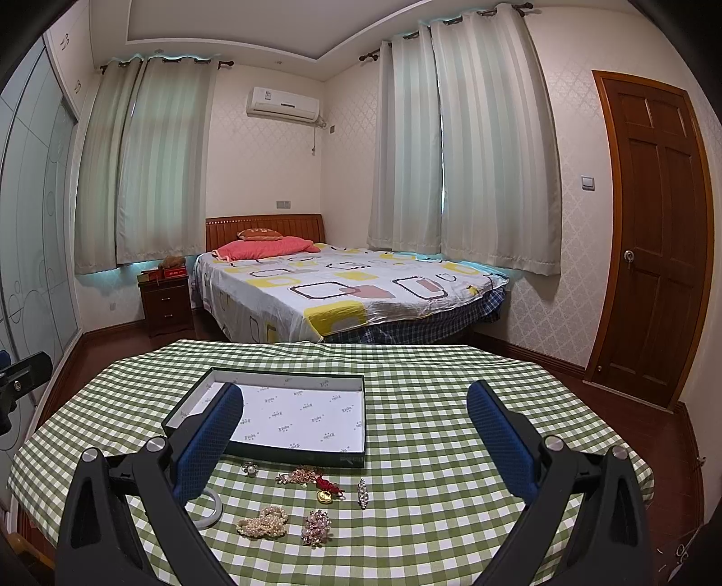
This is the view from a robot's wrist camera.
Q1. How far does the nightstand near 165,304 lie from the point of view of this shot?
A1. The nightstand near 165,304 sits about 1.920 metres away.

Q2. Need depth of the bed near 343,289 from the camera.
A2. About 1.087 metres from the camera.

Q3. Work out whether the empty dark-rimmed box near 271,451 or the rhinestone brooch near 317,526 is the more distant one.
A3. The empty dark-rimmed box is further.

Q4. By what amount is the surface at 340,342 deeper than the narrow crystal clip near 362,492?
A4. Estimated 0.580 metres.

